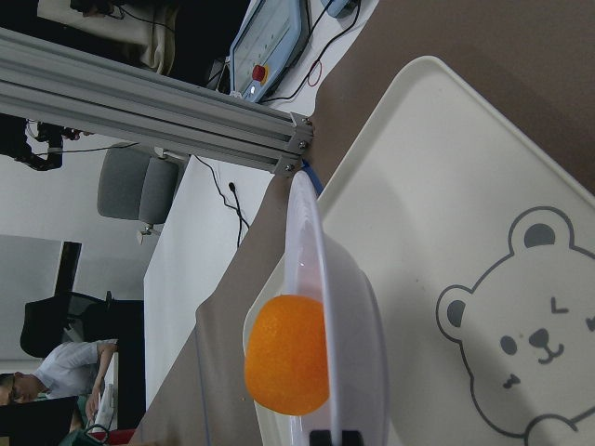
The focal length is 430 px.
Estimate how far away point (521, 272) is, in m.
0.239
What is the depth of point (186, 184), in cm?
134.3
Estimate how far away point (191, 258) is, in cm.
116.4
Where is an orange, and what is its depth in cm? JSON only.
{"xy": [285, 373], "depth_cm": 19.9}
